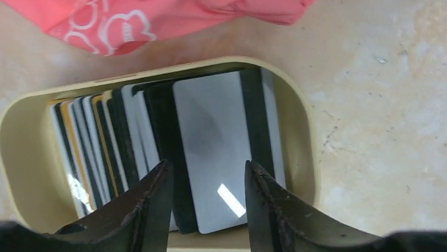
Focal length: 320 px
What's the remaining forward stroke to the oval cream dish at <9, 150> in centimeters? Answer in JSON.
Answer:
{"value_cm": 3.5}
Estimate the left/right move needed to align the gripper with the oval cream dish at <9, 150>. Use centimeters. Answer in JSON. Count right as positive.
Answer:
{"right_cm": -12.5}
